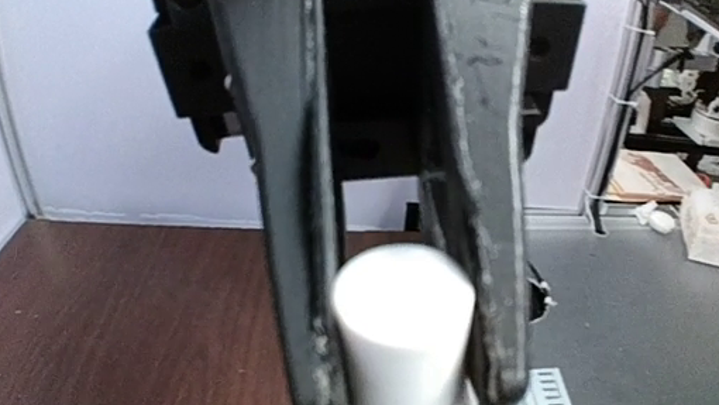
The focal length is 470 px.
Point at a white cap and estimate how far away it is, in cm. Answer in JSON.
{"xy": [401, 297], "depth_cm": 5.0}
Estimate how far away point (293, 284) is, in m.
0.049
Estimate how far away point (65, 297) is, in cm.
53.0
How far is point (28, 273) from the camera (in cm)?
55.8
